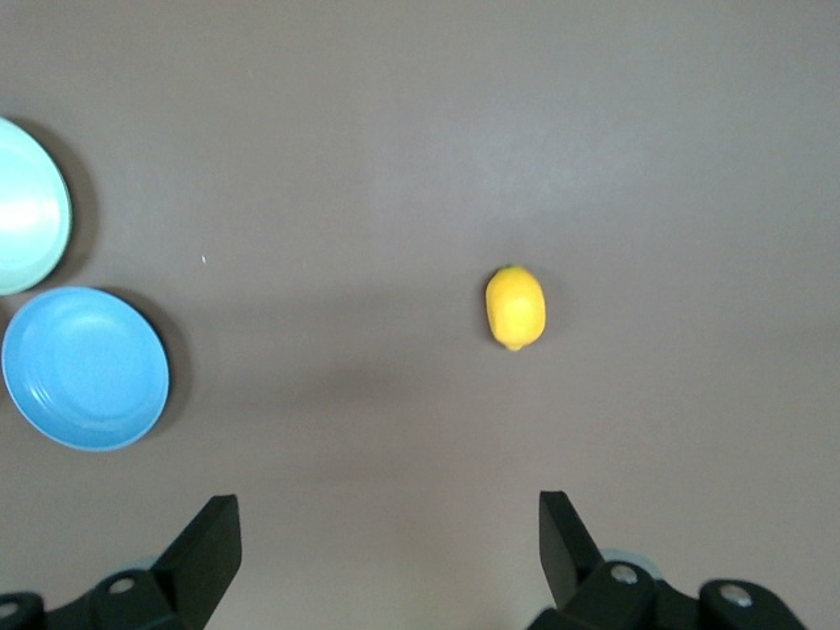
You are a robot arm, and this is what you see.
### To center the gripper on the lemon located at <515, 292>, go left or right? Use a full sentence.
Compared with the jaws, the lemon located at <515, 292> is off to the right.

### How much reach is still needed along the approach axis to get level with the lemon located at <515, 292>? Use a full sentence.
The forward distance from the fingertips along the gripper's pointing direction to the lemon located at <515, 292> is 36.9 cm.

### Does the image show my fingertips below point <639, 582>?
No.

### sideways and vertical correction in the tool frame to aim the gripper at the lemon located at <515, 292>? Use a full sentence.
Aligning the claw with the lemon located at <515, 292> in gripper coordinates takes 10.9 cm right and 4.3 cm up.

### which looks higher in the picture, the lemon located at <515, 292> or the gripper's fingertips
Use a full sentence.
In the picture, the lemon located at <515, 292> appears higher than the gripper's fingertips.

